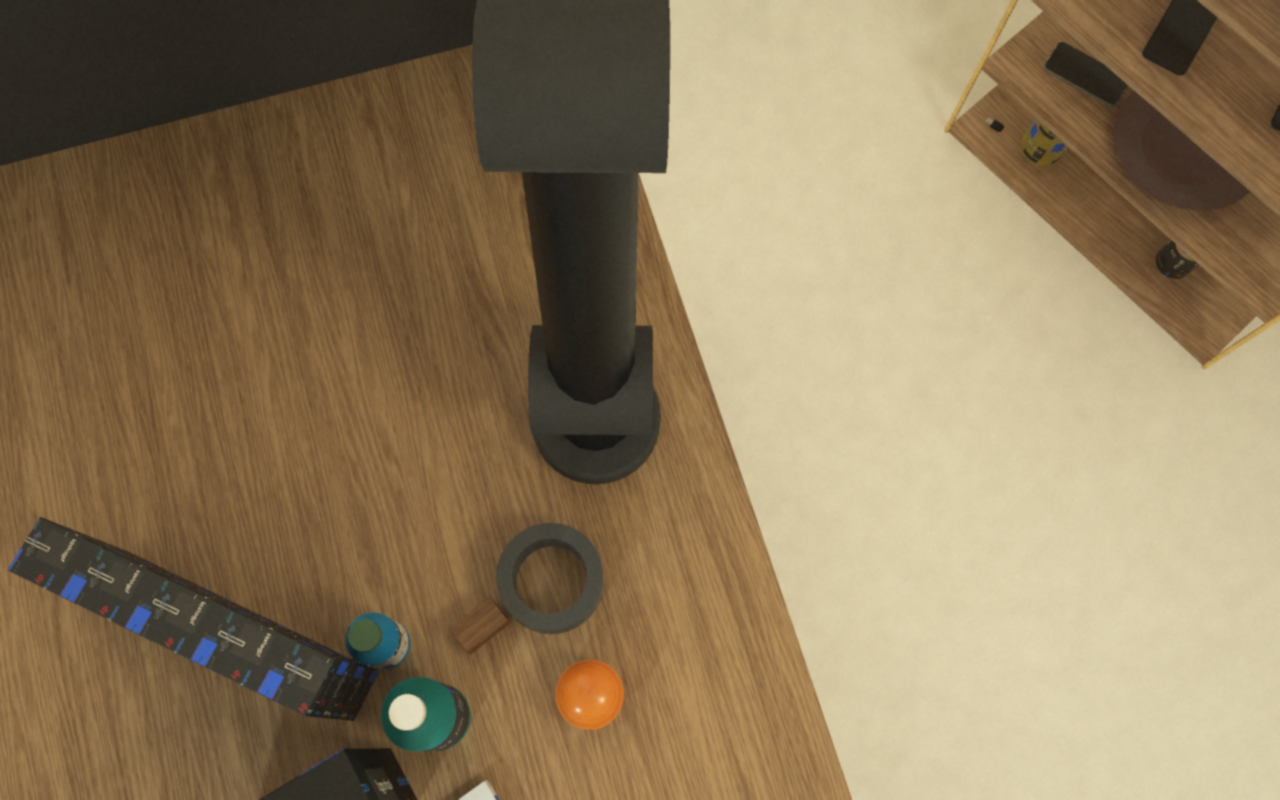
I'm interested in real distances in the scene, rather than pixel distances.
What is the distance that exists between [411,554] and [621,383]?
1.088 ft

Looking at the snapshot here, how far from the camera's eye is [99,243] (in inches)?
52.40

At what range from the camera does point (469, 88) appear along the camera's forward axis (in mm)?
1395

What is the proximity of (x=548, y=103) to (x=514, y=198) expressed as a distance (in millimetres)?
678

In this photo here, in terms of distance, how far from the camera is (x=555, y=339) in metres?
0.985

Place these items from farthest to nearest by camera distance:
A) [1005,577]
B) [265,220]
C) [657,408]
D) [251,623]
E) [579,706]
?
[1005,577] > [265,220] > [657,408] > [579,706] > [251,623]

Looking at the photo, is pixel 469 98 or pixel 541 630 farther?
pixel 469 98

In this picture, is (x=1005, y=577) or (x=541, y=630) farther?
(x=1005, y=577)

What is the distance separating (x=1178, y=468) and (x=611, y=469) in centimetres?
136.1

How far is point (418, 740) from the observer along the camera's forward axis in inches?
41.06

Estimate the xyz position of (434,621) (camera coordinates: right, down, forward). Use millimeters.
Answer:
(-215, 232, 1213)

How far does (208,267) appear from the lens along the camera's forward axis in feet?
4.345

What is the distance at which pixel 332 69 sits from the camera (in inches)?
54.15

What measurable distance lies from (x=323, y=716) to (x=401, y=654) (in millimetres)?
127

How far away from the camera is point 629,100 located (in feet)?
2.244

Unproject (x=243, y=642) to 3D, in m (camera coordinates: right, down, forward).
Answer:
(-0.347, 0.212, 1.016)

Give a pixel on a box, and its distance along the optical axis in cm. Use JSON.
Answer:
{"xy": [194, 622], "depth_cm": 102.1}

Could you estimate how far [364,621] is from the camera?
3.628 feet
